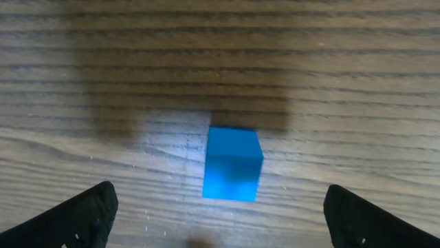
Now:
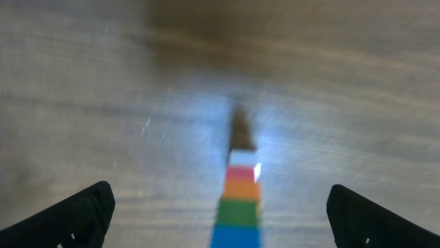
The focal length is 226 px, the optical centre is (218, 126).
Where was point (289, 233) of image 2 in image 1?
out of view
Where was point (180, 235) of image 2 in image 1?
out of view
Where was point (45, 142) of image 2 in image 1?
out of view
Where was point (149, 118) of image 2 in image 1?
hidden
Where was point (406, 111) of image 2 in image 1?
hidden
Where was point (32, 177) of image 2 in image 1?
out of view
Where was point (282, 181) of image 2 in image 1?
out of view
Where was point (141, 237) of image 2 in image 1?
out of view
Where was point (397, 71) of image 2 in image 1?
[402, 191]
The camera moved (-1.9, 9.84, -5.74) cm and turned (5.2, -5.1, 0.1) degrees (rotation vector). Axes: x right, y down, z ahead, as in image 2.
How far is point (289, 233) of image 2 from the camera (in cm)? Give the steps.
Same point in image 1: out of view, so can't triangulate
Estimated depth: about 24.2 cm
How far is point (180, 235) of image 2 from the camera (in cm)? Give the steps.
Same point in image 1: out of view, so can't triangulate
Estimated depth: about 25.6 cm
